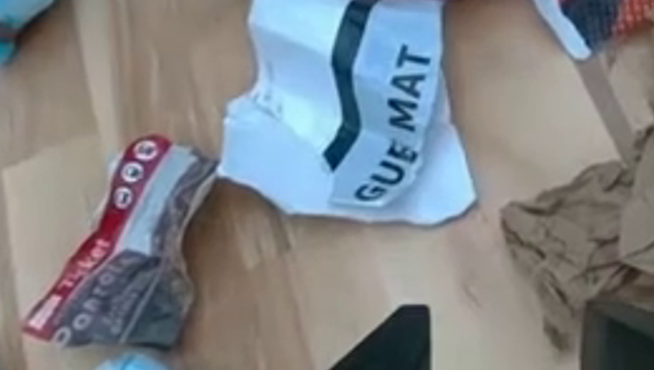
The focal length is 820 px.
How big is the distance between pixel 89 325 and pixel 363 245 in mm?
96

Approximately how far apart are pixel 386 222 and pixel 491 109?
55 mm

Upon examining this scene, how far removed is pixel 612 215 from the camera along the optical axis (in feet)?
0.789

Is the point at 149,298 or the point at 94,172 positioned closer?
the point at 149,298

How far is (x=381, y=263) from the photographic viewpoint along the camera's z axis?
27.6 cm

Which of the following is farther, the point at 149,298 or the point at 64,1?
the point at 64,1

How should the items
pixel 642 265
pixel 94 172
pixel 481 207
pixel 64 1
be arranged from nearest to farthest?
1. pixel 642 265
2. pixel 481 207
3. pixel 94 172
4. pixel 64 1

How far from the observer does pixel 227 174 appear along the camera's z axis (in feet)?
0.936

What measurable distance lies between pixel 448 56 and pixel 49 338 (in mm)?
169

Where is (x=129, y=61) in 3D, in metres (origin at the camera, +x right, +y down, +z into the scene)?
(-0.079, -0.050, 0.345)

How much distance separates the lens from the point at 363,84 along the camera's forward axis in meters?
0.278

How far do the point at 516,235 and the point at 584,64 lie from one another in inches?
2.77

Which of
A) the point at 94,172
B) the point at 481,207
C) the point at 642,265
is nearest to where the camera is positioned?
the point at 642,265

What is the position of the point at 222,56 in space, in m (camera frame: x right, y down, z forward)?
(-0.040, -0.051, 0.331)

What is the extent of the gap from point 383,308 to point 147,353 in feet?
0.277

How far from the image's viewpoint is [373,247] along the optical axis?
279 mm

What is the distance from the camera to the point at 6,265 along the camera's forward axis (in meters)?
0.325

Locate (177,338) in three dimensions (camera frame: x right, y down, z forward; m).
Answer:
(-0.050, 0.053, 0.289)

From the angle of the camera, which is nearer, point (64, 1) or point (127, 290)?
point (127, 290)

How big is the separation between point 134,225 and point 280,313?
6.2cm

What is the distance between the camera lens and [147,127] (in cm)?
32.9

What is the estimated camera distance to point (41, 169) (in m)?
0.338

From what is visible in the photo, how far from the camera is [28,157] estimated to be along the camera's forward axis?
34.2 cm
